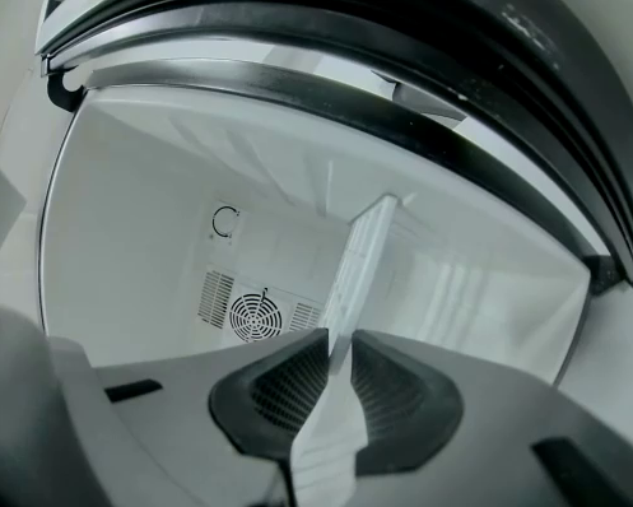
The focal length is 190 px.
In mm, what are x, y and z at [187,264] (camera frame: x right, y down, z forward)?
(-208, 20, 287)

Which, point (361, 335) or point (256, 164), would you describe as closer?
point (361, 335)

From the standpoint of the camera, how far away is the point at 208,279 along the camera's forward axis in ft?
0.950

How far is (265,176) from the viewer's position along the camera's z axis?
140mm

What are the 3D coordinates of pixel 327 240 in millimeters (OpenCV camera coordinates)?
(17, -19, 278)

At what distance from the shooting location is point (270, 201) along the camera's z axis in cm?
27.4

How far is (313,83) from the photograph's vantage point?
62mm

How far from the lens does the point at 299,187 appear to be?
0.142 m

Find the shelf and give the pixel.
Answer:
(359,261)

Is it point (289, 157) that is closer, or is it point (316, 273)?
point (289, 157)

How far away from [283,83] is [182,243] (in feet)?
0.982

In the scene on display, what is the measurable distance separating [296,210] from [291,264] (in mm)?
79

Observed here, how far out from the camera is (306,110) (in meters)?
0.063

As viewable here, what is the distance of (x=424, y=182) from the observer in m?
0.080

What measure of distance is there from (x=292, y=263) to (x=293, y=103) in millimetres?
232

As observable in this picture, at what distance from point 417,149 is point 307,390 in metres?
0.128

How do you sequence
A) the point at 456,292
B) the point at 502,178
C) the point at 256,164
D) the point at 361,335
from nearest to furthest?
the point at 502,178 < the point at 361,335 < the point at 256,164 < the point at 456,292

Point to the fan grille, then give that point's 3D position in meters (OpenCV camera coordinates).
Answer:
[255,317], at (-0.095, 0.100, 0.289)

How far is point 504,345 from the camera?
128 millimetres
